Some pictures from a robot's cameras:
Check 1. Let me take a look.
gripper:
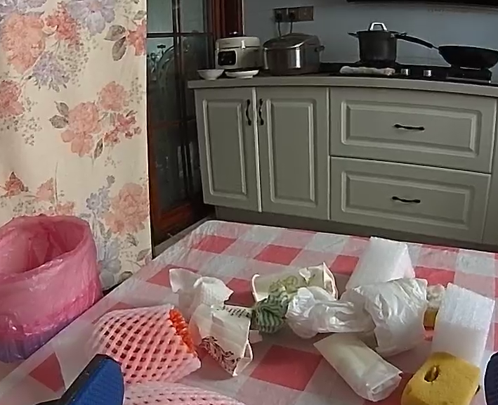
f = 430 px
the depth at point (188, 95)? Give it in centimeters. 255.6
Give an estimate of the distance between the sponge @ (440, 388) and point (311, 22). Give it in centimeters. 239.1
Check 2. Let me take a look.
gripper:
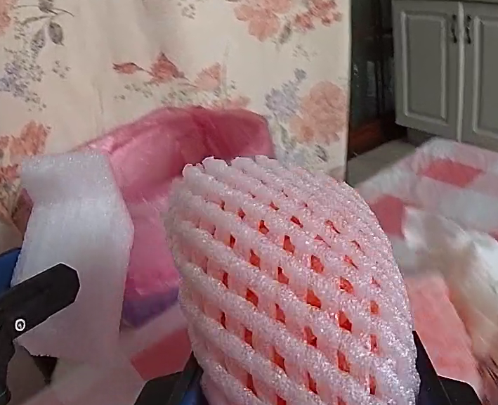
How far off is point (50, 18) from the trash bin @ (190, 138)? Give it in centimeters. 24.6
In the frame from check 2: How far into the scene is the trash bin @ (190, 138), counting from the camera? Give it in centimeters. 50.5
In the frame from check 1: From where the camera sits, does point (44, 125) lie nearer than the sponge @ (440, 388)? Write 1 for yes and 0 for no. 0
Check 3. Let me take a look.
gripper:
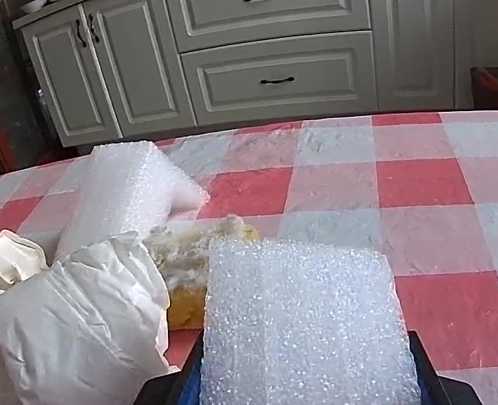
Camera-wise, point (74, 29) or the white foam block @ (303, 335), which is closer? white foam block @ (303, 335)
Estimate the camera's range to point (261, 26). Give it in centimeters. 150.3
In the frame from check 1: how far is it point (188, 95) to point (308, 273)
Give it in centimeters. 222.9
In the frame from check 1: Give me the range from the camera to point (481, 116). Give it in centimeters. 156.6
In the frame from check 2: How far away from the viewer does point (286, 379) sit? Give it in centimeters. 8.6
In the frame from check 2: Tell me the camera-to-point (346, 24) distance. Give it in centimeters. 71.9
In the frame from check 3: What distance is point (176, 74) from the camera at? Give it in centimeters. 168.9
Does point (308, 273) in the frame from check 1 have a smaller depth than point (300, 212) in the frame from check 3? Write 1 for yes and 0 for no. 0
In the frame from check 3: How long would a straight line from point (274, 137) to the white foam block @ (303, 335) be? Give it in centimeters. 26.4
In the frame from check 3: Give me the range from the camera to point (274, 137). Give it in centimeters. 35.0
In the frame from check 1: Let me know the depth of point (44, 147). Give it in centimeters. 76.7
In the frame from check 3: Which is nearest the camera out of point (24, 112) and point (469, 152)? point (469, 152)
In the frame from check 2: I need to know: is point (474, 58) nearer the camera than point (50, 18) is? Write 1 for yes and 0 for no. 0
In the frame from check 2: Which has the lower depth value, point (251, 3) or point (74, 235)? point (74, 235)
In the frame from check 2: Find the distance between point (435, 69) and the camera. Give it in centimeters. 177.7
